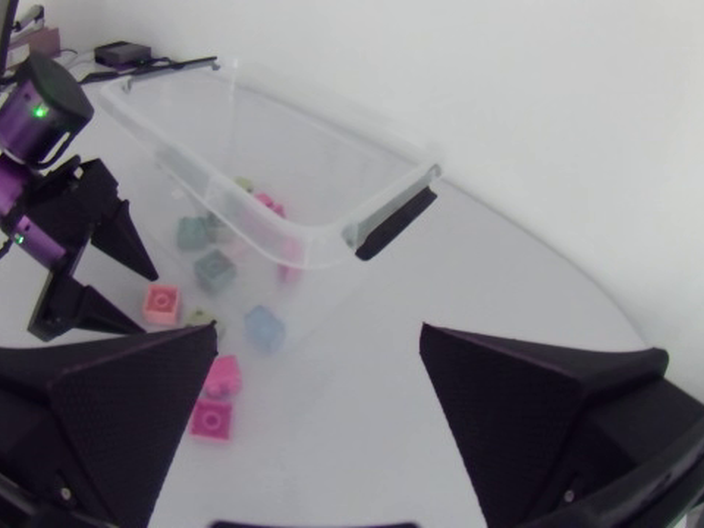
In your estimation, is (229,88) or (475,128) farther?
(475,128)

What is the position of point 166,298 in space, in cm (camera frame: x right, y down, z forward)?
(-16.9, 3.4, 27.1)

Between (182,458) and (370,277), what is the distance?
0.272 meters

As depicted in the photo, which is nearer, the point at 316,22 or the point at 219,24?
the point at 316,22

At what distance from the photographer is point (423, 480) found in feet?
0.790

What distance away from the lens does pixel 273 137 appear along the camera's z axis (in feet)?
1.145

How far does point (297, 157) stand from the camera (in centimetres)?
34.5

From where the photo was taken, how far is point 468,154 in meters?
0.558

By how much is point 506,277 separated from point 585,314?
0.583 ft

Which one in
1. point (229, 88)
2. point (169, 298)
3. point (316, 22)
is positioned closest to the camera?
point (169, 298)

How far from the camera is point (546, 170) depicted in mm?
496

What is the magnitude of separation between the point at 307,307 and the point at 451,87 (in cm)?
44.3

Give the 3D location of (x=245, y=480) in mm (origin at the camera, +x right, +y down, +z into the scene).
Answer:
(-77, 168, 208)

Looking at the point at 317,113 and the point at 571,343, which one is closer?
the point at 317,113

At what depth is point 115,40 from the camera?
0.825 metres

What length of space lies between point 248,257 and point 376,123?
19.6 cm

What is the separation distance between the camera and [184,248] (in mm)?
338

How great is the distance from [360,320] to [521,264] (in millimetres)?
307

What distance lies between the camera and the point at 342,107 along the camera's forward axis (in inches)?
11.58

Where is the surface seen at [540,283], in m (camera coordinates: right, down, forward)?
(0.300, 0.034, 0.470)

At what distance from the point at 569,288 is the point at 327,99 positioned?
488 mm

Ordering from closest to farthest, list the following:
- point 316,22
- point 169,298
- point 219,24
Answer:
point 169,298 → point 316,22 → point 219,24

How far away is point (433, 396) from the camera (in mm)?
301
